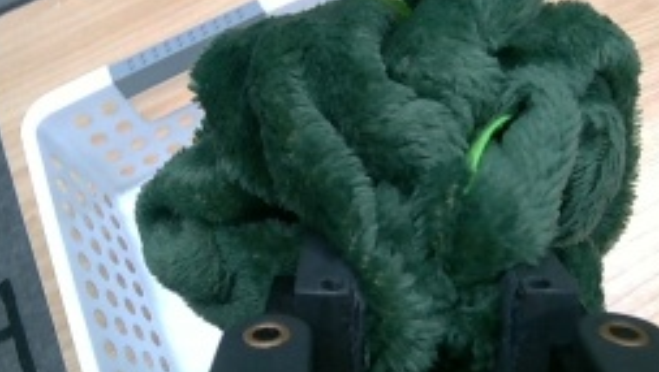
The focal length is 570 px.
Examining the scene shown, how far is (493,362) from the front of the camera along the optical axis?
8.0cm

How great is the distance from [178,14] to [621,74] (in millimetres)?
347

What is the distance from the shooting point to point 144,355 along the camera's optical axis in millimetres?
250

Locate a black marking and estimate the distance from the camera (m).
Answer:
(9, 331), 0.961 m

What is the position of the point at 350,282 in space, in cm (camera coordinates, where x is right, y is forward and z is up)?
(0.3, 7.7, -1.3)

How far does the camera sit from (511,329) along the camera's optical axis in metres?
0.076

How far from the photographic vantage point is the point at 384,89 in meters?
0.074

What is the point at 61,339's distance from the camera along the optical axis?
29.8 cm

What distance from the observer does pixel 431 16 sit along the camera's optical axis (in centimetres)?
8.1

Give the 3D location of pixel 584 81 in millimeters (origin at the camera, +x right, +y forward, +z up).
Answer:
(42, 92, 17)

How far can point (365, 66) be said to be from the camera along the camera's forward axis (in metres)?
0.076

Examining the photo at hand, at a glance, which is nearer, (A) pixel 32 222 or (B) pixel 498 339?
(B) pixel 498 339

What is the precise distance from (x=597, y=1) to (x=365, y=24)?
1.053 ft

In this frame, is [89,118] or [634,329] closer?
[634,329]

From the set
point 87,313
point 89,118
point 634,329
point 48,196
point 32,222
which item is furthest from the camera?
point 32,222

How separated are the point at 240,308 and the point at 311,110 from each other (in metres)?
0.048

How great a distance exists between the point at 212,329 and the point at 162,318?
27 millimetres

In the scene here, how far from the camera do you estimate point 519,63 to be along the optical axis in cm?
8.4
